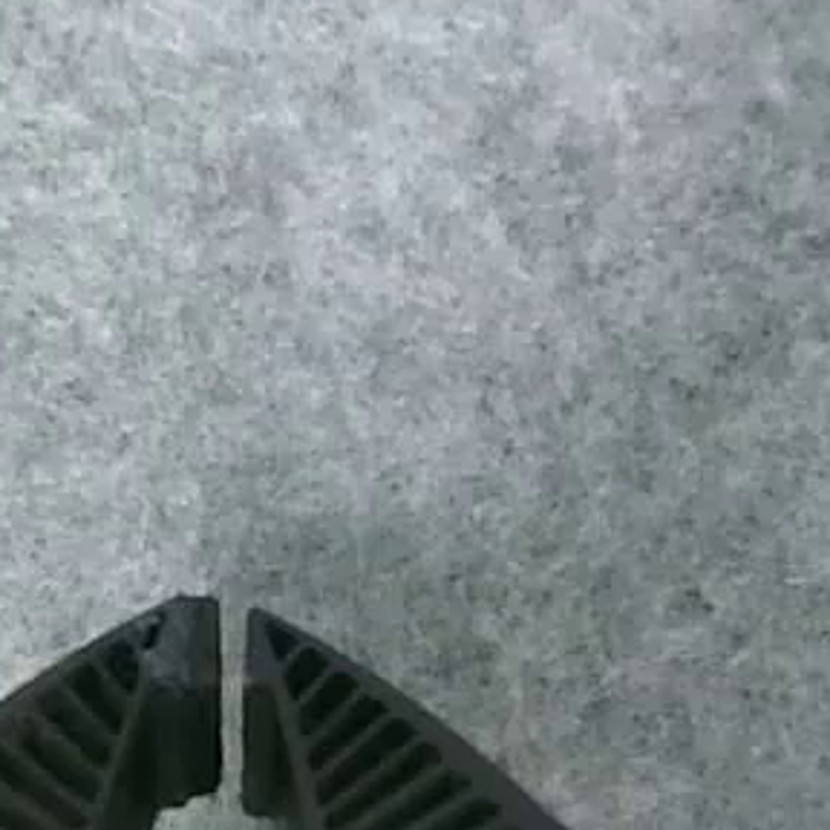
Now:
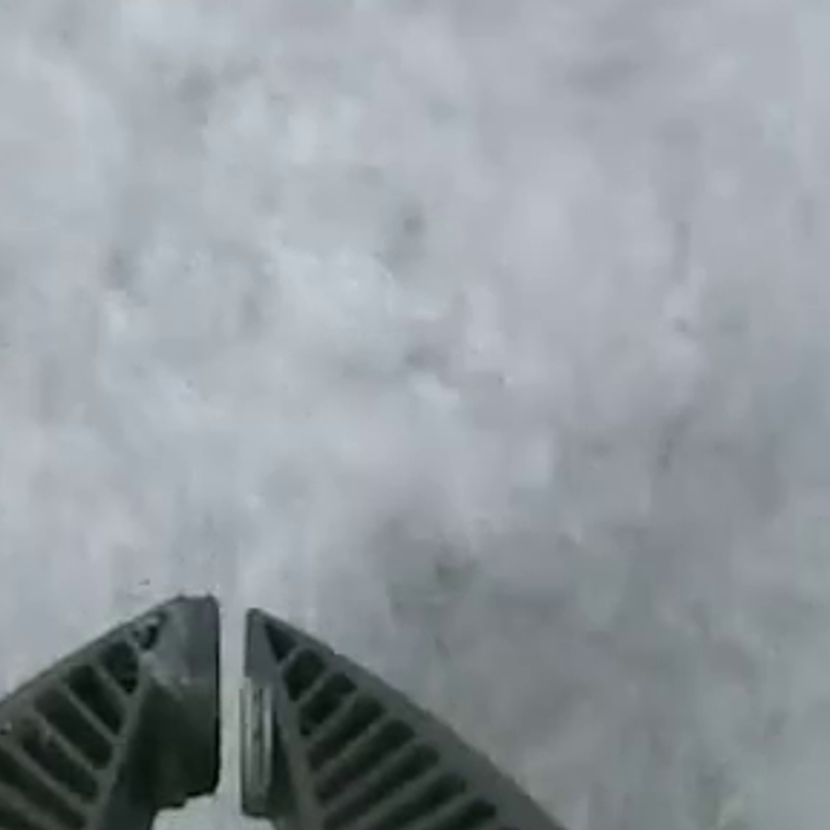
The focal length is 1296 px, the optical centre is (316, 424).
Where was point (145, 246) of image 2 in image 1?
out of view
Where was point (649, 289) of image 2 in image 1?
out of view
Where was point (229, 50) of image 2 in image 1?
out of view
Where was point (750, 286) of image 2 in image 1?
out of view
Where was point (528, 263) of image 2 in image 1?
out of view
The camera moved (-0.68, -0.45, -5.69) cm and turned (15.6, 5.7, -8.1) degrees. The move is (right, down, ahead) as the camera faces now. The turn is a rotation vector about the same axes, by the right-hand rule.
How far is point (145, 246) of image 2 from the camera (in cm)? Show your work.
Match in image 1: out of view, so can't triangulate
Depth by eye: about 22.0 cm
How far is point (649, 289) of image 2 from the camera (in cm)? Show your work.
Match in image 1: out of view, so can't triangulate
Depth by eye: about 23.4 cm
